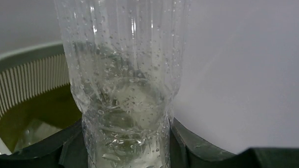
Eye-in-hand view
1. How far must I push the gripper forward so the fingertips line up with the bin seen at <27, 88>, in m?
0.145 m
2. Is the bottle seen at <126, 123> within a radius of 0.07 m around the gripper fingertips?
yes
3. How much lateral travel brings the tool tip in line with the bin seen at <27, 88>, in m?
left: 0.193 m
